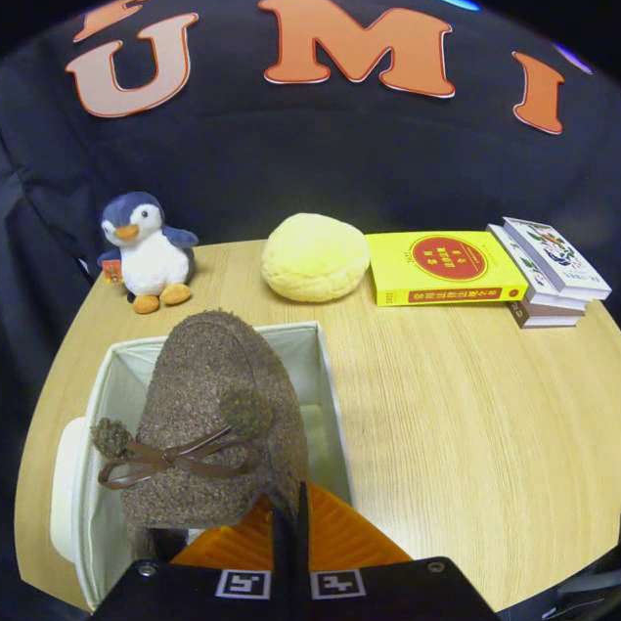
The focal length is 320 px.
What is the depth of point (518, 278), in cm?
42.2
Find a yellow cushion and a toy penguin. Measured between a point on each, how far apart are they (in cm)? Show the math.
Yellow cushion: at (313, 256), depth ≈ 42.1 cm
Toy penguin: at (144, 250), depth ≈ 44.4 cm
Gap in the image plane ≈ 26.6 cm
Depth gap = 44.4 − 42.1 = 2.3 cm
Total distance = √(gap in the image plane² + depth gap²) = √(26.6² + 2.3²) = 26.7 cm
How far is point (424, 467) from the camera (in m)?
0.321
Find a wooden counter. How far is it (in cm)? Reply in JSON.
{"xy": [489, 421], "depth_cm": 35.1}
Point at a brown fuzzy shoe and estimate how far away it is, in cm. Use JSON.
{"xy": [204, 421], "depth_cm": 12.5}
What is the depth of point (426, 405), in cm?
37.6
